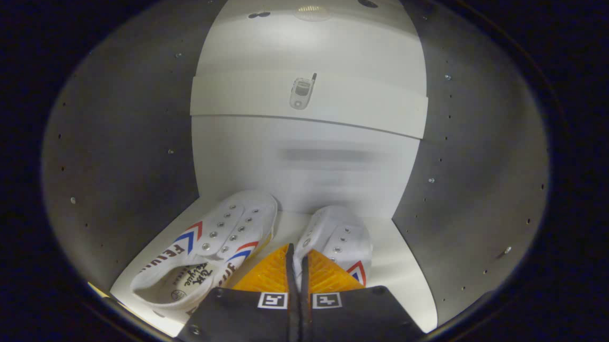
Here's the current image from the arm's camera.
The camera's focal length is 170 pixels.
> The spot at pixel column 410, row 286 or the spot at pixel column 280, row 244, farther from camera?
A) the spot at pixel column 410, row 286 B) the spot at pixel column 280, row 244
B) the spot at pixel column 280, row 244
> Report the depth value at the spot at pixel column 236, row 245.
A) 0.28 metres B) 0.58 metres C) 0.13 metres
C) 0.13 metres
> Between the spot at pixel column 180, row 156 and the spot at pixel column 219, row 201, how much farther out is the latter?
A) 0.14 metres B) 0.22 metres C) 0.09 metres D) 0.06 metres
D) 0.06 metres
